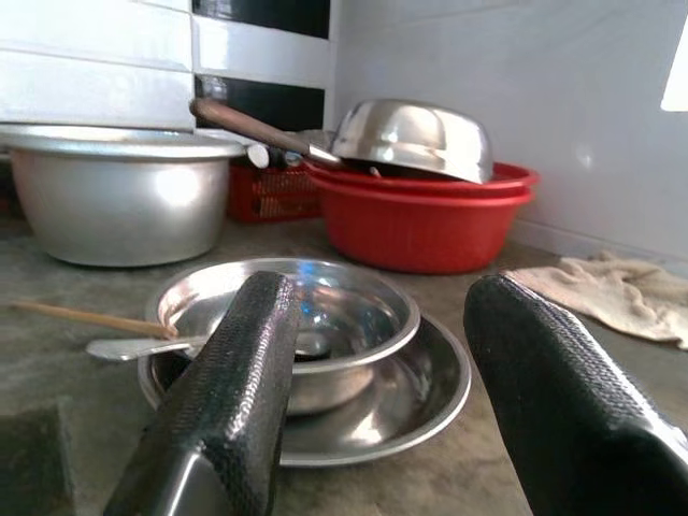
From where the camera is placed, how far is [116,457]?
0.683 ft

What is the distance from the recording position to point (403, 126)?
0.48 metres

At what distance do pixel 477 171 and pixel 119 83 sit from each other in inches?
23.45

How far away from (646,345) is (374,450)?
29.7cm

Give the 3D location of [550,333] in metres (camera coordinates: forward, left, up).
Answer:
(0.072, -0.034, -0.013)

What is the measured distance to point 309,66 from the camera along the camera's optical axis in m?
0.89

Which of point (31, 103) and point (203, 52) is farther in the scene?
point (203, 52)

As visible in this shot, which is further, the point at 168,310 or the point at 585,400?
the point at 168,310

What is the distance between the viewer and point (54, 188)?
0.39 m

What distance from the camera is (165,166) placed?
0.40 m

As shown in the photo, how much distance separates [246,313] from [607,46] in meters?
0.61

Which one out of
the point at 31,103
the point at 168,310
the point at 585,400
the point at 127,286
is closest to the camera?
the point at 585,400

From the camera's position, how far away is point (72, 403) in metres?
0.24

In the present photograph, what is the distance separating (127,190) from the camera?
0.39 m

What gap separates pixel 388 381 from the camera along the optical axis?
9.95 inches

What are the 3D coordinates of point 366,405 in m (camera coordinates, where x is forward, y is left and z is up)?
(0.234, -0.012, -0.082)

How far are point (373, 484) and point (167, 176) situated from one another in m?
0.32

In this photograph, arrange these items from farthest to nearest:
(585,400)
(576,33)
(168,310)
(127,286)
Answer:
(576,33)
(127,286)
(168,310)
(585,400)

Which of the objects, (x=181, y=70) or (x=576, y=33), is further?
(x=181, y=70)

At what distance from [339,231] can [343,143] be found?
0.10 m

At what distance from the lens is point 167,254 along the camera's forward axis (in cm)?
44.2

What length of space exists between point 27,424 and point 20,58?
625 mm

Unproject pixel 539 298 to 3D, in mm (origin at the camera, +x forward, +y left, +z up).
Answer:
(84, -37, -9)
